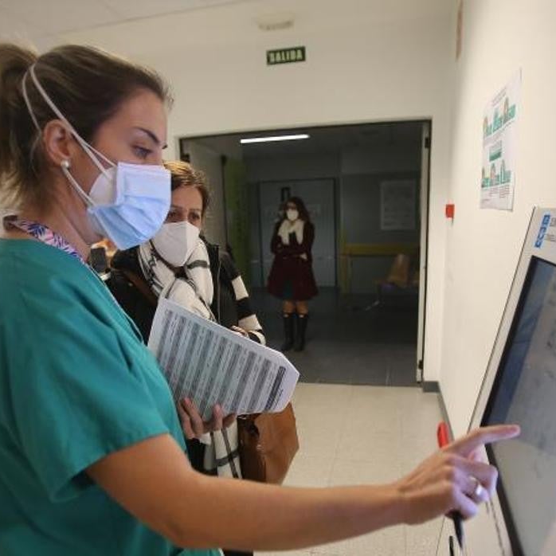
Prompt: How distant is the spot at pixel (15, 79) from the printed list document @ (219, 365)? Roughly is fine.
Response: 43 cm

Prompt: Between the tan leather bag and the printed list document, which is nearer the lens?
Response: the printed list document

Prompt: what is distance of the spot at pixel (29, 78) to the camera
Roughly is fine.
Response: 55 cm

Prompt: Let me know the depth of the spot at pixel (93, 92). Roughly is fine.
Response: 56 cm

